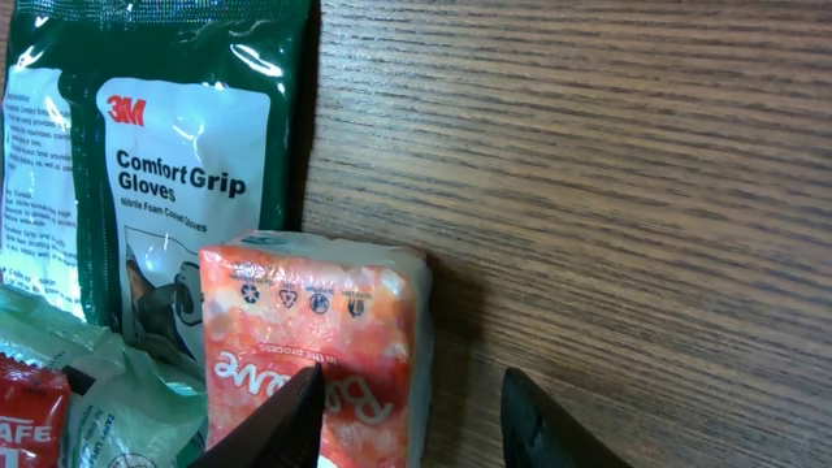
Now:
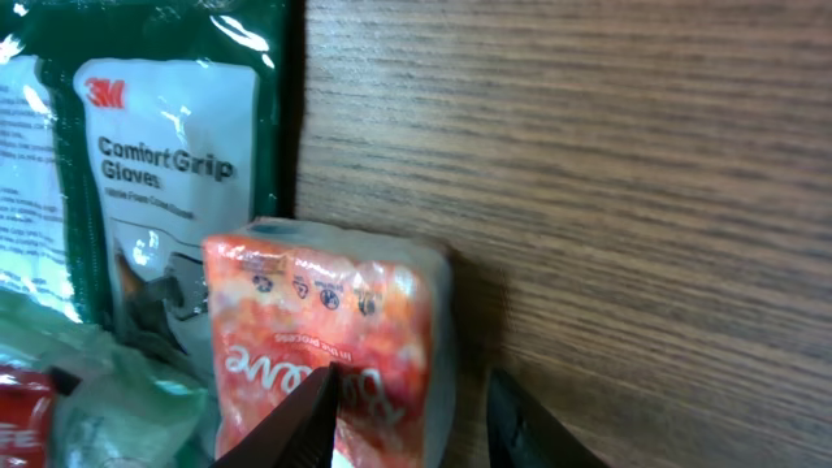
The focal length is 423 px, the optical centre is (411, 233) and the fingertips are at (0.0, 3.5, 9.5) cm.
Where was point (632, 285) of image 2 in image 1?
[607, 308]
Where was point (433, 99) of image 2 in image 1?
[434, 132]
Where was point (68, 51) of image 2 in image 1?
[91, 68]
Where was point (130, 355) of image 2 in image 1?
[140, 357]
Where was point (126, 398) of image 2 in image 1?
[136, 398]
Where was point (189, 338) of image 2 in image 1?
[195, 342]
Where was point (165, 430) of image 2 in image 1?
[172, 429]
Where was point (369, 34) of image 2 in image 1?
[378, 70]
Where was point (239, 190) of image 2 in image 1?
[251, 206]
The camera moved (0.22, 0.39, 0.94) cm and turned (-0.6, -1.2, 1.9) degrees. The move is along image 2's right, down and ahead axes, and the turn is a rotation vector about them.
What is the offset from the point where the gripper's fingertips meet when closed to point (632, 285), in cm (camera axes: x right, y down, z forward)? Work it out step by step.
Same point in image 1: (607, 308)
Lens distortion: small
Corrected for the turn = (607, 308) rotated by (0.6, 1.2, -1.9) degrees = (620, 297)
Parallax in x = 620 - 632 = -12 px
Pixels from centre = 620 - 411 = 209 px
Depth = (focal length * move right - pixels from centre * move ahead) / parallax = (423 * 0.22 - 209 * 0.94) / (-12) = (93.06 - 196.46) / (-12) = -103.4 / (-12) = 8.6 cm
Right of the camera = (x - centre x) * depth / focal length = (632 - 411) * 8.6 / 423 = 4.5 cm
Down from the camera = (y - centre y) * depth / focal length = (285 - 233) * 8.6 / 423 = 1.1 cm
From the fingertips = (right, down, depth) - fingertips = (4.5, 1.1, 8.6) - (0.0, 3.5, 9.5) = (4.5, -2.4, -0.9) cm
Between the fingers? no
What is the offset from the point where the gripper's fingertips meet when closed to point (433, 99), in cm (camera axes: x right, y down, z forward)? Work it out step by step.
Same point in image 1: (434, 132)
Lens distortion: small
Corrected for the turn = (434, 132) rotated by (0.6, 1.2, -1.9) degrees = (440, 126)
Parallax in y = 126 - 99 = 27 px
Pixels from centre = 126 - 233 = -107 px
Depth = (focal length * move down - pixels from centre * move ahead) / parallax = (423 * 0.39 - (-107) * 0.94) / 27 = (164.97 - (-100.58)) / 27 = 265.55 / 27 = 9.8 cm
Right of the camera = (x - centre x) * depth / focal length = (433 - 411) * 9.8 / 423 = 0.5 cm
Down from the camera = (y - centre y) * depth / focal length = (99 - 233) * 9.8 / 423 = -3.1 cm
From the fingertips = (right, down, depth) - fingertips = (0.5, -3.1, 9.8) - (0.0, 3.5, 9.5) = (0.5, -6.6, 0.3) cm
Between the fingers? no
